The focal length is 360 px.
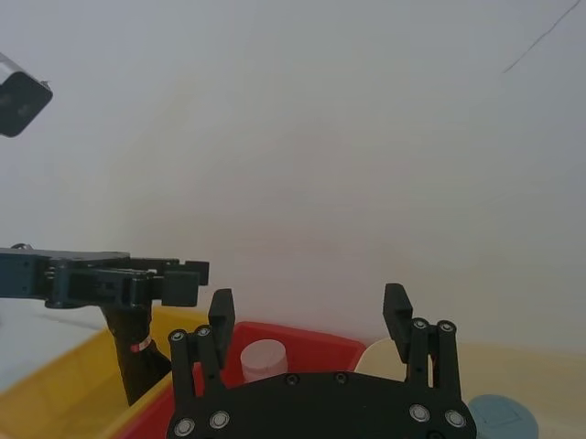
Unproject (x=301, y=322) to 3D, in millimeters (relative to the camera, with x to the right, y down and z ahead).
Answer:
(9, 134, 469)

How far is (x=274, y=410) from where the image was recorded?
0.102m

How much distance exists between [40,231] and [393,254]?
62.3 centimetres

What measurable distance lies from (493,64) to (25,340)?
0.795 meters

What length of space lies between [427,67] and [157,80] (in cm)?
32.3

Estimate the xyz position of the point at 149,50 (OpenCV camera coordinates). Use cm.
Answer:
(-18.1, -21.1, 44.5)

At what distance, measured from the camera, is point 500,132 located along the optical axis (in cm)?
31.8

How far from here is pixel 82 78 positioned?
1.651ft

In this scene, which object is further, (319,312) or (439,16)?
(319,312)

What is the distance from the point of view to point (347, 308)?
1.437ft

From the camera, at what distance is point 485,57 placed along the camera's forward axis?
0.306 metres

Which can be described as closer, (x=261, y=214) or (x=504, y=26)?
(x=504, y=26)

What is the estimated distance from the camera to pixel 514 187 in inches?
12.89

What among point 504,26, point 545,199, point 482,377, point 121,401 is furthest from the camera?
point 121,401

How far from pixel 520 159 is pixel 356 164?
0.150 meters

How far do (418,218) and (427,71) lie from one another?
14.2cm

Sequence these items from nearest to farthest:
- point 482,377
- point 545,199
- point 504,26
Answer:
point 504,26
point 545,199
point 482,377

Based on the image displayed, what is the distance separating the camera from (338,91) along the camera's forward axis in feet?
1.202

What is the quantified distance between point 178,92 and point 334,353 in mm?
369

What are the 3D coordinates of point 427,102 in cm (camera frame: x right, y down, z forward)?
(12.4, -11.0, 33.6)

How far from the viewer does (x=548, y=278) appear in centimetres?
34.0

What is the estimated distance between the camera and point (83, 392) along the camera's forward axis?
46.5 cm

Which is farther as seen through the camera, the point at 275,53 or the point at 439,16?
the point at 275,53
